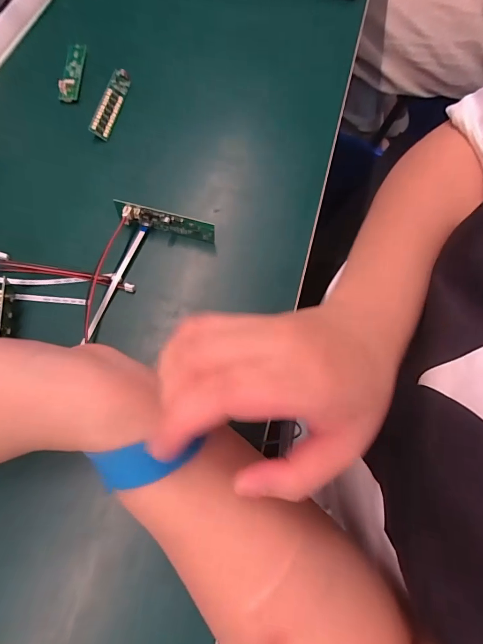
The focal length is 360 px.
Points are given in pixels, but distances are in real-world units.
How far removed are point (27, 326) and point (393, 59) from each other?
0.843 metres

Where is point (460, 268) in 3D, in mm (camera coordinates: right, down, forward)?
(121, -30, 198)

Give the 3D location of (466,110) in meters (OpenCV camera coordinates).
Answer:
(0.165, -0.155, 0.263)

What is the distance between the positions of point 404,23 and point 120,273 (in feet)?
2.530

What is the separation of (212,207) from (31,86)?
0.778 feet

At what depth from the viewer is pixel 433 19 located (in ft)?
2.194

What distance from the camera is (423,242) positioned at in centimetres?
23.9

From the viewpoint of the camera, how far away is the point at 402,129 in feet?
3.556

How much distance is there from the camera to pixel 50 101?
13.86 inches

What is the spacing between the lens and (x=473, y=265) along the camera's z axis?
0.627ft

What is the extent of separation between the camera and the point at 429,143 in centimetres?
28.9

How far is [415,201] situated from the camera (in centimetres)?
26.7

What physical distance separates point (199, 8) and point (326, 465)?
489mm

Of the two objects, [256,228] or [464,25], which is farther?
[464,25]

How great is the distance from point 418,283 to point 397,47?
2.433 ft

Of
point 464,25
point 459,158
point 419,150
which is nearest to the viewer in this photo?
point 459,158

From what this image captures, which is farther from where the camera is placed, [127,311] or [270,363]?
[127,311]

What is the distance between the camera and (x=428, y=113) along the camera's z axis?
103.5cm

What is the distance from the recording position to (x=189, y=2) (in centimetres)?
40.2

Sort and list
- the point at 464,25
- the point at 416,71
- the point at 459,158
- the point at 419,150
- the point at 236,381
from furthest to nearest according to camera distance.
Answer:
the point at 416,71
the point at 464,25
the point at 419,150
the point at 459,158
the point at 236,381

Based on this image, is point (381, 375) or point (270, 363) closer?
point (270, 363)

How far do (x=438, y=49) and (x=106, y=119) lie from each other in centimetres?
70.3

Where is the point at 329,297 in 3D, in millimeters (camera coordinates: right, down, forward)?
(52, -15, 212)
